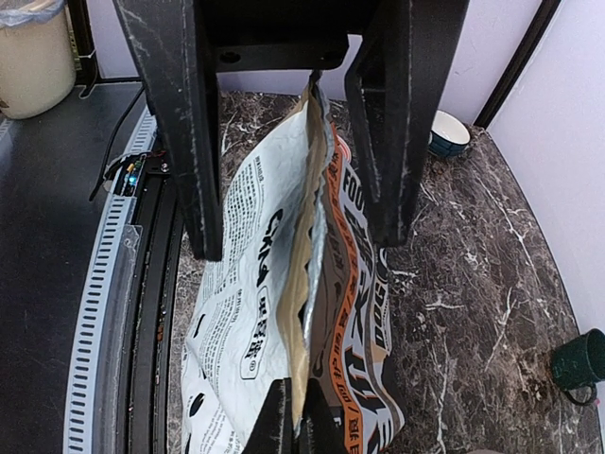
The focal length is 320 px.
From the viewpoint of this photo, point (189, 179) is 6.9 centimetres away.
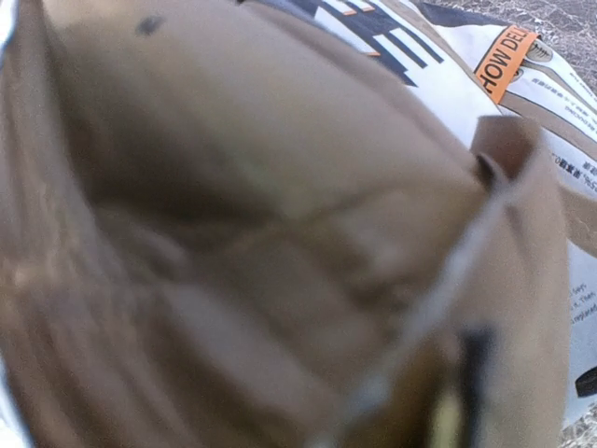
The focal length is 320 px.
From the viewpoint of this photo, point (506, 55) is 9.3 centimetres away.
